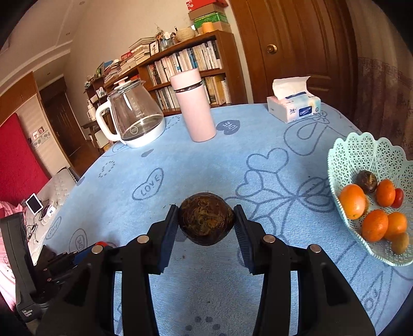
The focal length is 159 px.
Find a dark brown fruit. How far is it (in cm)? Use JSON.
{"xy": [205, 219], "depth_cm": 10.1}
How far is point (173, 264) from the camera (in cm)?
16.3
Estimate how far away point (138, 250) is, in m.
0.065
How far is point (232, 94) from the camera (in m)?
0.954
